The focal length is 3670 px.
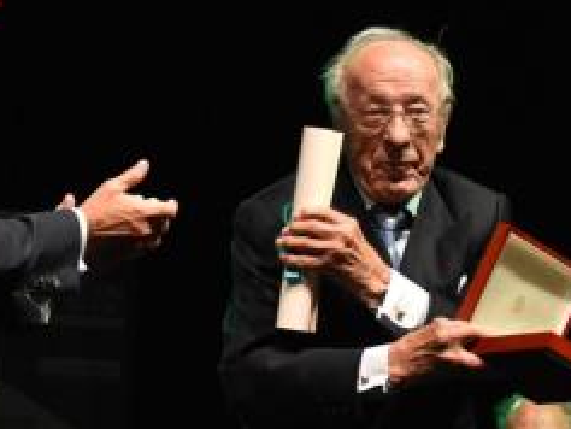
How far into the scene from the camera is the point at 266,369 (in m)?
4.79

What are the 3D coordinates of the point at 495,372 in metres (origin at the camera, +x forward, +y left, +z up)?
(4.67, -0.27, -0.20)

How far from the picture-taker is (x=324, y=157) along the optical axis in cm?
479

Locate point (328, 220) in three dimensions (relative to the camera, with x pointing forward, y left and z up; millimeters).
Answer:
(4708, -56, -8)

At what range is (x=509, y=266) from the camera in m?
4.73

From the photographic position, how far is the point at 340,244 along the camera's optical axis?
4676mm

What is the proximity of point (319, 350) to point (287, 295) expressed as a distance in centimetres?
12

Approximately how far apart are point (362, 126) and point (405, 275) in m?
0.25

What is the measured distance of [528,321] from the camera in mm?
4816

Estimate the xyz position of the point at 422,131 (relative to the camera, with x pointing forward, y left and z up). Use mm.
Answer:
(5065, -189, 115)

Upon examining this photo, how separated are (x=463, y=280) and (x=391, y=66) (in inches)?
12.3

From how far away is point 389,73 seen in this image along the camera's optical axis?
5.06 metres

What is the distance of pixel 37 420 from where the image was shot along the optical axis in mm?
11903

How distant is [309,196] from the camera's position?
4786 millimetres

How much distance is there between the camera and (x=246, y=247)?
5070mm
